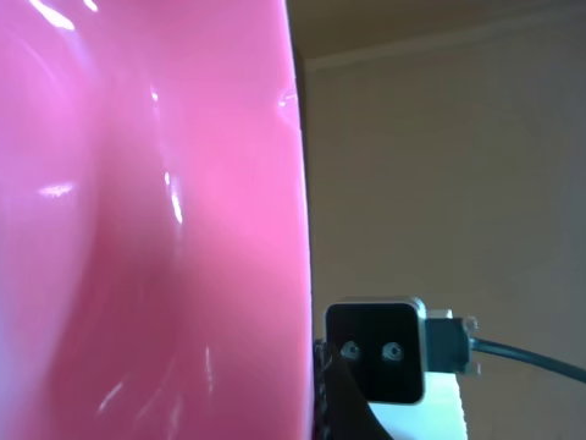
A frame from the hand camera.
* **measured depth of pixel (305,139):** 869 millimeters.
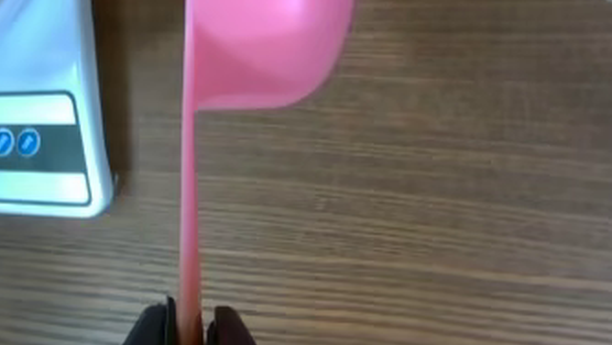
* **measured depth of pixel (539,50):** 234 millimeters.
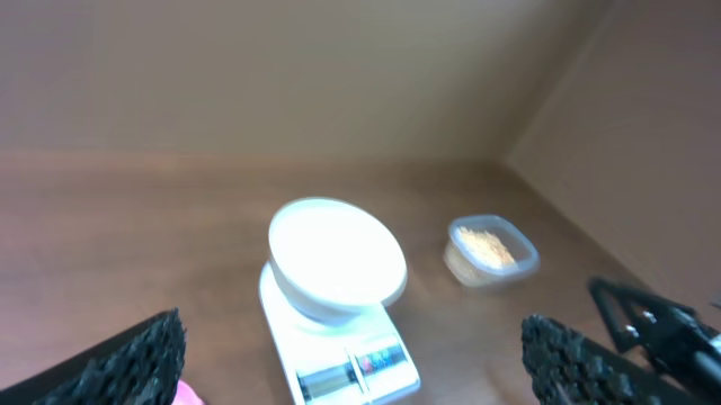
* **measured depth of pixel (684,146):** 753 millimeters.
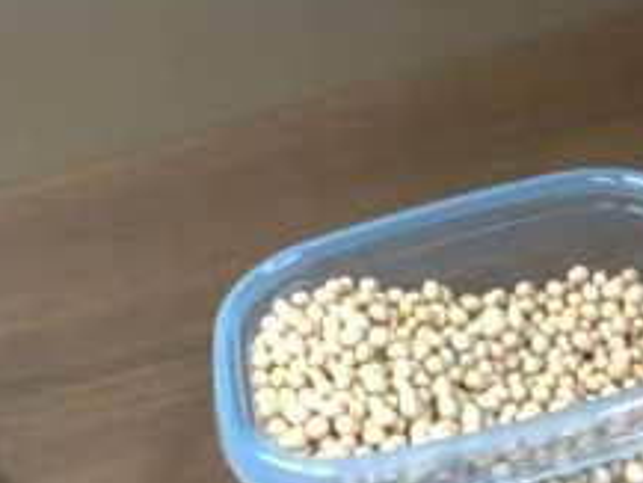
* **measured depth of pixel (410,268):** 339 millimeters.
